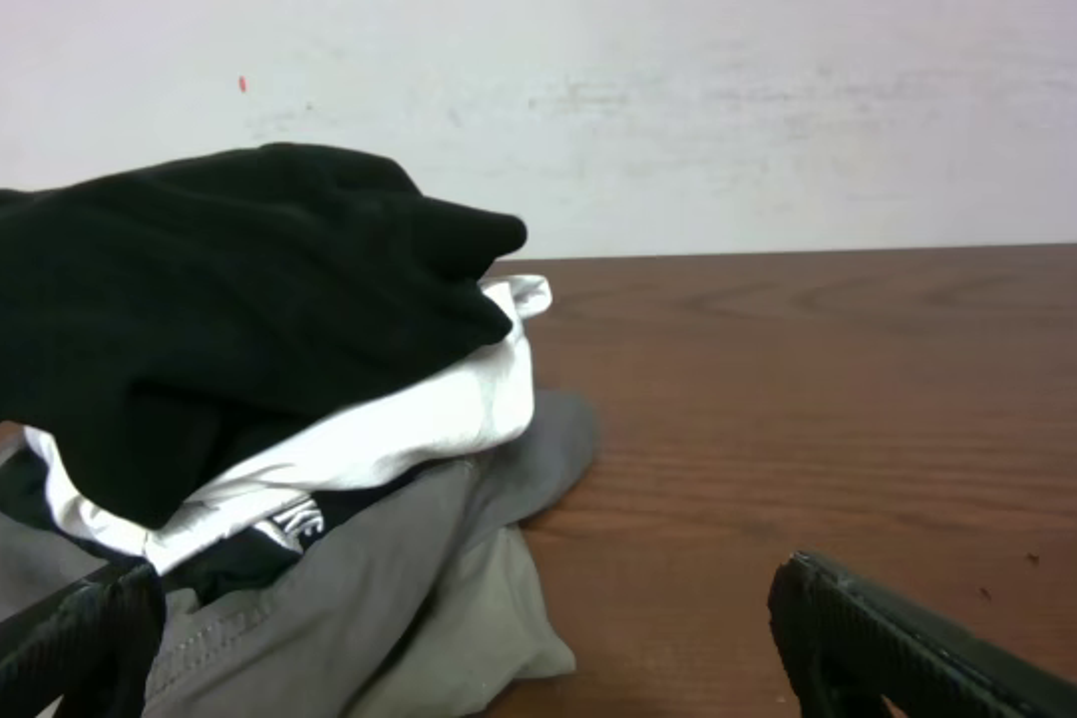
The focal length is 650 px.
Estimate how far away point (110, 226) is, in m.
0.19
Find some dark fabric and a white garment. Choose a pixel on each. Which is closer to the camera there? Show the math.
Dark fabric: at (156, 310), depth ≈ 18.9 cm
White garment: at (457, 411), depth ≈ 23.5 cm
Compare the depths: 18.9 < 23.5
Closer: dark fabric
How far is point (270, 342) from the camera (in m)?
0.20
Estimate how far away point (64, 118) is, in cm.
55.1
